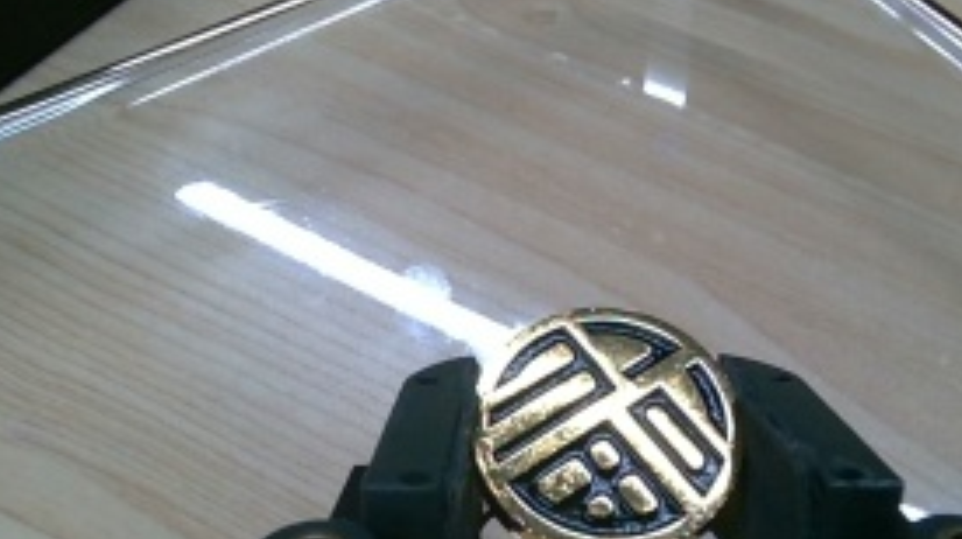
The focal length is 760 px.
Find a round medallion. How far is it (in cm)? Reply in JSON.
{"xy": [603, 439], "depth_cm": 7.9}
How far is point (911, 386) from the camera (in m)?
0.154
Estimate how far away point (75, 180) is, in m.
0.172
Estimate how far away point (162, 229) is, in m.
0.166
